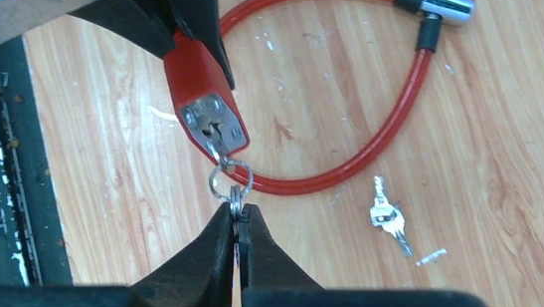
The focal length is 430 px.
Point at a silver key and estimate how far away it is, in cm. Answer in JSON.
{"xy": [387, 215], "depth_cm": 34.6}
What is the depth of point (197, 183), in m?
0.361
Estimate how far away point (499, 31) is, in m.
0.359
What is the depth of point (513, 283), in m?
0.342
